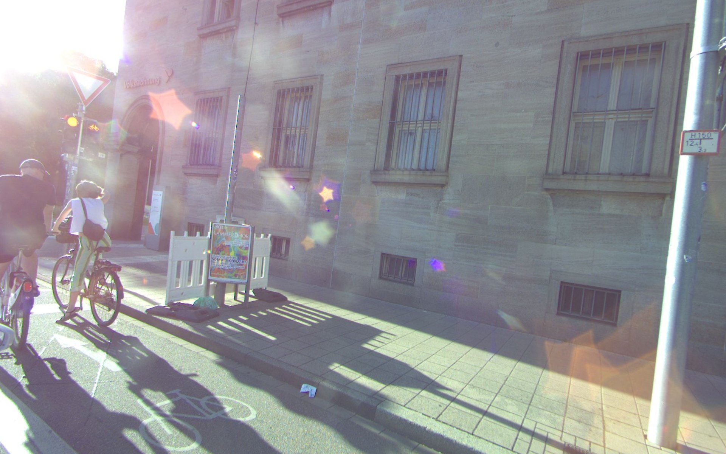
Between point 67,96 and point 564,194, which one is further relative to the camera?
point 67,96

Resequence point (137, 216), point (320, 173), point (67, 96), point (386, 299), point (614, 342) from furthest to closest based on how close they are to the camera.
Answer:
point (67, 96), point (137, 216), point (320, 173), point (386, 299), point (614, 342)

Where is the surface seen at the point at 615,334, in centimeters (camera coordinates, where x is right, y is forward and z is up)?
(377, 562, -141)

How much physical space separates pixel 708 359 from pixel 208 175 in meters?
11.3

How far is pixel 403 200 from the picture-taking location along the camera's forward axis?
758 centimetres

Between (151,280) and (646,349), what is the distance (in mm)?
8722

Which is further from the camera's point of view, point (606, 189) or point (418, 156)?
point (418, 156)

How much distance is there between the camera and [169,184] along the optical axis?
11881 mm

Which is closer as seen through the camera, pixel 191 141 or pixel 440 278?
pixel 440 278

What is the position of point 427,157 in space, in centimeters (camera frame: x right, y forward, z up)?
(122, 731, 149)

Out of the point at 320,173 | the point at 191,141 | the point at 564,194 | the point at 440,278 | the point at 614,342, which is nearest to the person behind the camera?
the point at 614,342

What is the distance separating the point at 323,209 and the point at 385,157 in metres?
1.89

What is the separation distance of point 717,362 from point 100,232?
8.24 m

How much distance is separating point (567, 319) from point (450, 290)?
194 centimetres

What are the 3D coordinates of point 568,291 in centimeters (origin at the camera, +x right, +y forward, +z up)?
(334, 612, -86)

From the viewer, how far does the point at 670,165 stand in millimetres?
5380

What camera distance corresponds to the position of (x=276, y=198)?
9.40 m

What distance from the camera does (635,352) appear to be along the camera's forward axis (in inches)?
215

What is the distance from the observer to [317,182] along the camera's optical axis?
8.76m

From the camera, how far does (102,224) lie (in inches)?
189

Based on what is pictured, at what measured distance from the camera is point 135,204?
14400 millimetres

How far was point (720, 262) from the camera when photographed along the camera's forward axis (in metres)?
5.03

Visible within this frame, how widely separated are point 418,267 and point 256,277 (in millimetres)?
3068
